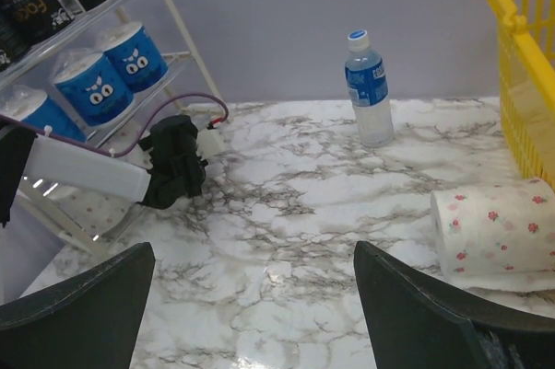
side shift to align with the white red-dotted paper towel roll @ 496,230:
26 centimetres right
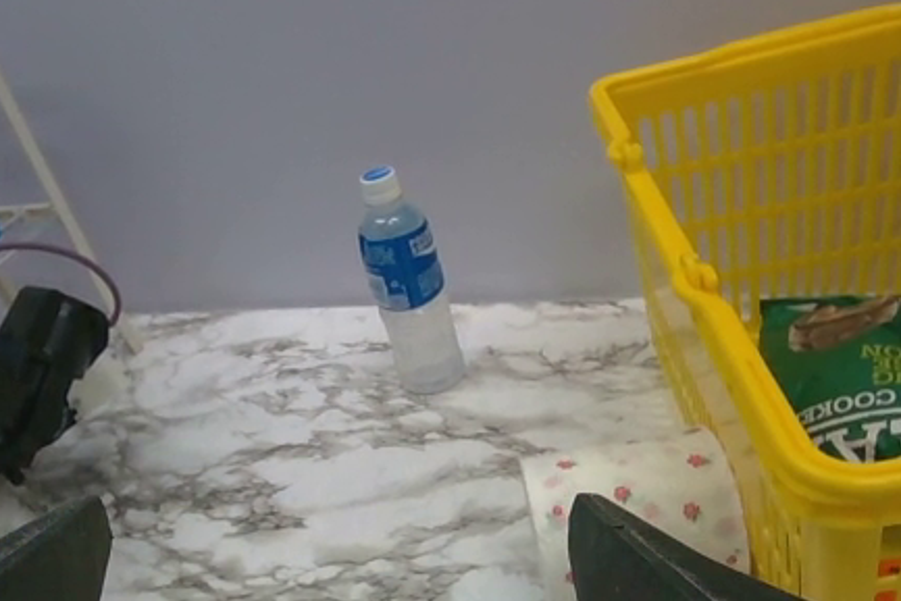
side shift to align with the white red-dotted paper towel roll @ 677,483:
19 centimetres right
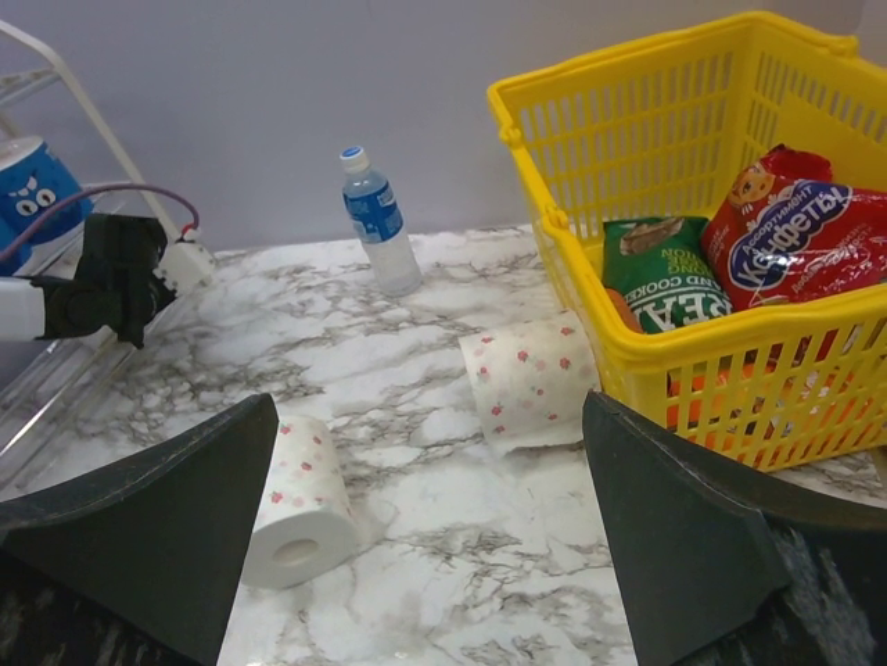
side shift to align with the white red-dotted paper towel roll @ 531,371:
8 centimetres right
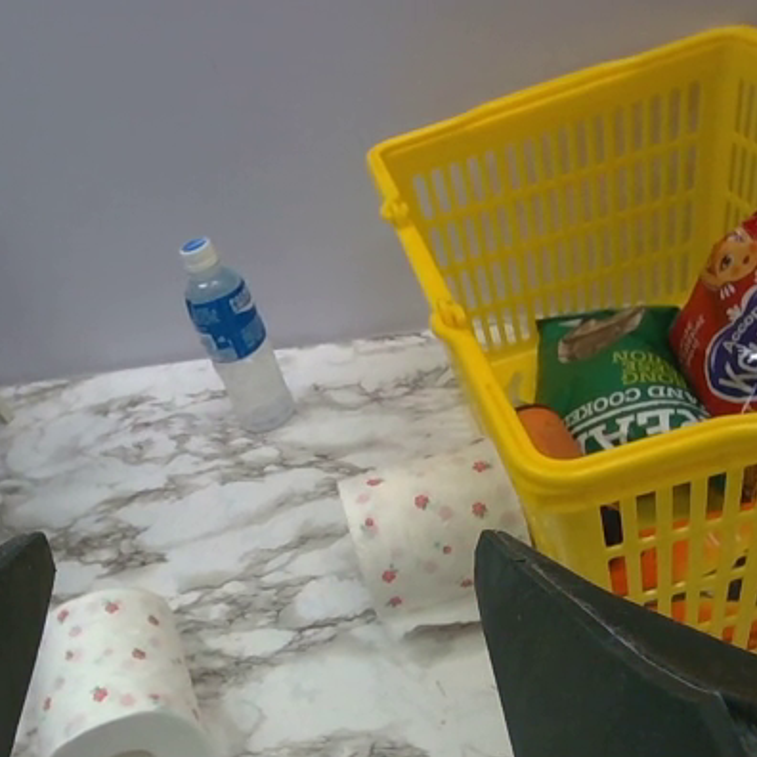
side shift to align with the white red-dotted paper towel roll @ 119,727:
10 centimetres left
